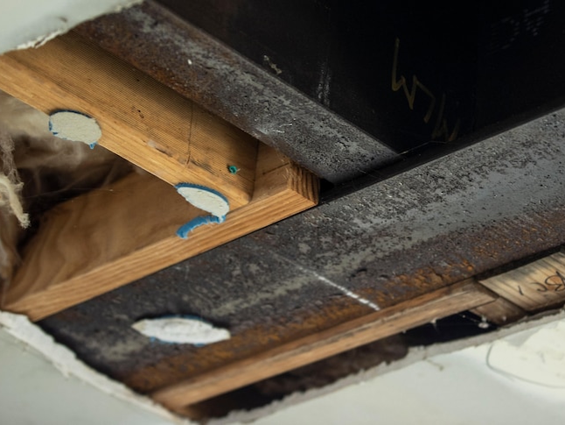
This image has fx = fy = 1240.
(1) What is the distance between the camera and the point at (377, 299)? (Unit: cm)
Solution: 144.2cm
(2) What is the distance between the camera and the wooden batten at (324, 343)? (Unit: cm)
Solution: 151.4cm
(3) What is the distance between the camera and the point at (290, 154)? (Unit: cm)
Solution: 124.1cm
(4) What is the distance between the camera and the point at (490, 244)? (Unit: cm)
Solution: 132.5cm
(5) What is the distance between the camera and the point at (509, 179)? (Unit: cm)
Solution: 122.2cm
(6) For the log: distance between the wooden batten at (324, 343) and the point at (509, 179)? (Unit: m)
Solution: 0.394m
